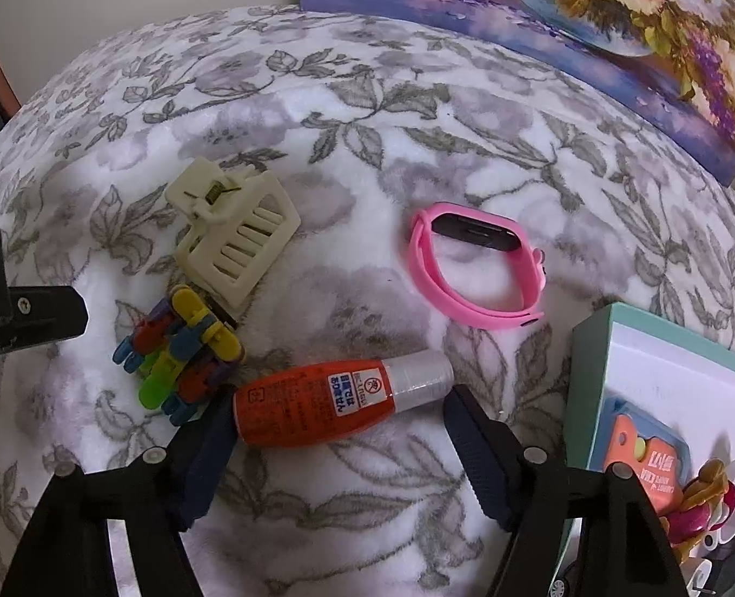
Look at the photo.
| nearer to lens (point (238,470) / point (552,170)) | Point (238,470). |
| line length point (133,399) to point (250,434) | 0.066m. |
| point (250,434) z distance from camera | 0.096m. |
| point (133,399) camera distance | 0.113m. |
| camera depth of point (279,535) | 0.097m. |
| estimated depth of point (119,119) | 0.192m. |
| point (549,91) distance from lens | 0.217m. |
